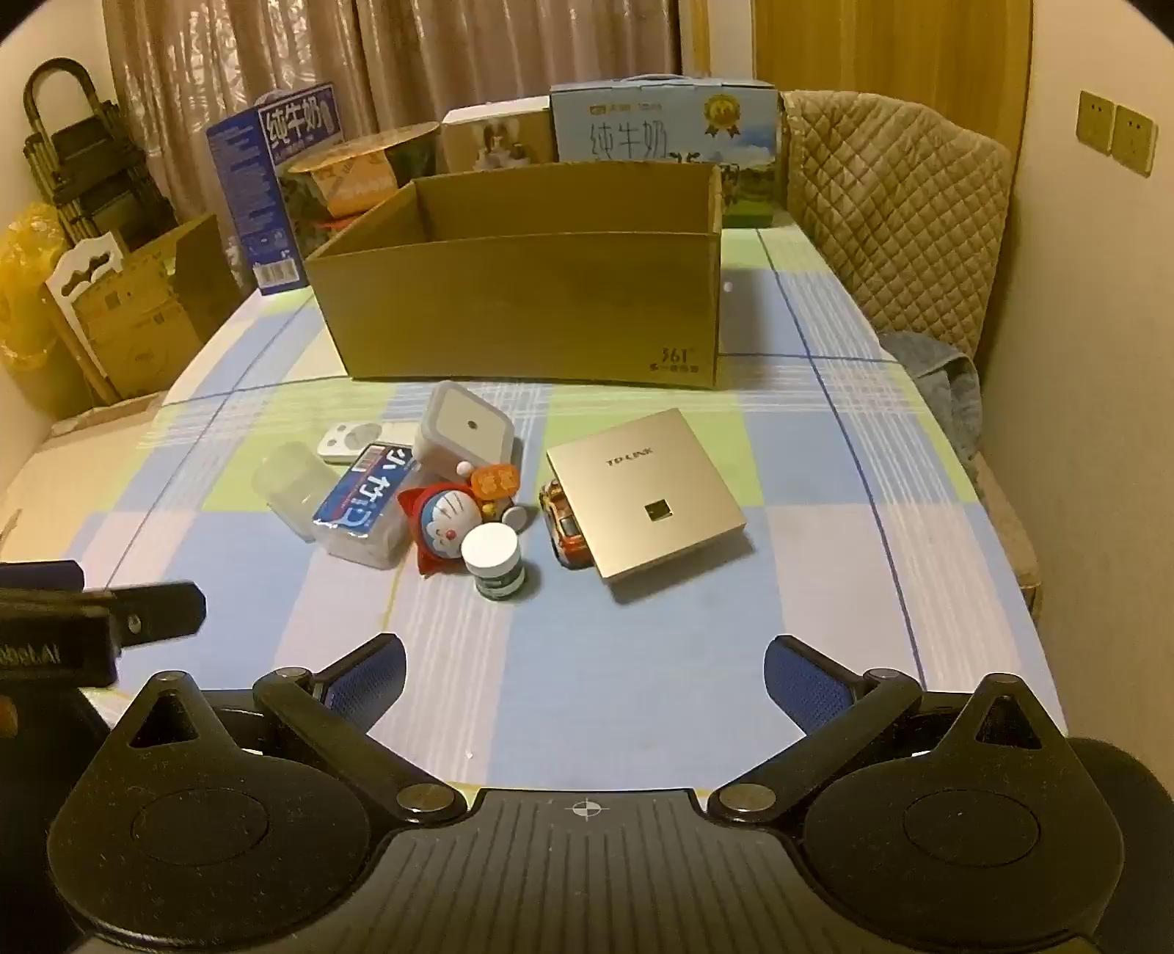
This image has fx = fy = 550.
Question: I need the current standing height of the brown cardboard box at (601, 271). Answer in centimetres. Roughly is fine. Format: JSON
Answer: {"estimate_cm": 13}

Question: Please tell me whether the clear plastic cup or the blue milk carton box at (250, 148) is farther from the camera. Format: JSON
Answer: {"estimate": "blue milk carton box"}

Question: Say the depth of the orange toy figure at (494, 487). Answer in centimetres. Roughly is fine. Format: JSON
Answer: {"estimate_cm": 32}

